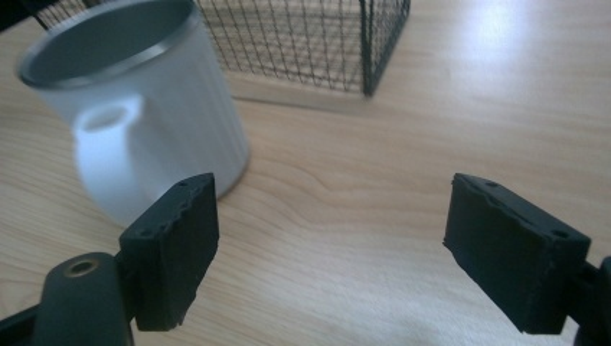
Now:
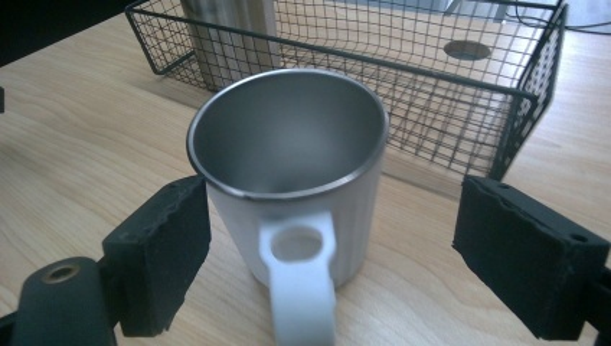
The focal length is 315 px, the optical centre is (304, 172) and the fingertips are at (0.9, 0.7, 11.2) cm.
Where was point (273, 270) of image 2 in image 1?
[80, 141]
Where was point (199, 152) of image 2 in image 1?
[35, 70]
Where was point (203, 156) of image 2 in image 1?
[38, 72]
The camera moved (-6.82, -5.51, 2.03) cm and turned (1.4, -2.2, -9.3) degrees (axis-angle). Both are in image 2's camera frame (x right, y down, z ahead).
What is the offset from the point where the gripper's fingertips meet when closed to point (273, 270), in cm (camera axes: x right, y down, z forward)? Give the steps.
Match in image 1: (80, 141)
Lens distortion: small
Corrected for the turn = (80, 141) rotated by (-1.4, 2.2, 9.3) degrees = (105, 116)
Disparity in x = 105 - 273 = -168 px
Pixels from centre = 105 - 304 = -199 px
Depth = (focal length * move right - pixels from centre * move ahead) / disparity = (315 * (-6.82) - (-199) * 2.03) / (-168) = (-2148.3 - (-403.97)) / (-168) = -1744.33 / (-168) = 10.4 cm
Right of the camera = (x - centre x) * depth / focal length = (273 - 304) * 10.4 / 315 = -1.0 cm
Down from the camera = (y - centre y) * depth / focal length = (270 - 172) * 10.4 / 315 = 3.2 cm
From the fingertips = (right, down, depth) - fingertips = (-1.0, 3.2, 10.4) - (0.9, 0.7, 11.2) = (-1.9, 2.5, -0.8) cm
Between the fingers? no
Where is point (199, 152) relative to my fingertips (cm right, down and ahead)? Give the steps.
Match in image 1: (35, 70)
Lens distortion: small
Corrected for the turn = (35, 70) rotated by (-1.4, 2.2, 9.3) degrees = (76, 42)
Disparity in x = 76 - 199 = -123 px
Pixels from centre = 76 - 304 = -228 px
Depth = (focal length * move right - pixels from centre * move ahead) / disparity = (315 * (-6.82) - (-228) * 2.03) / (-123) = (-2148.3 - (-462.84)) / (-123) = -1685.46 / (-123) = 13.7 cm
Right of the camera = (x - centre x) * depth / focal length = (199 - 304) * 13.7 / 315 = -4.6 cm
Down from the camera = (y - centre y) * depth / focal length = (152 - 172) * 13.7 / 315 = -0.9 cm
From the fingertips = (right, down, depth) - fingertips = (-4.6, -0.9, 13.7) - (0.9, 0.7, 11.2) = (-5.5, -1.6, 2.5) cm
Between the fingers? no
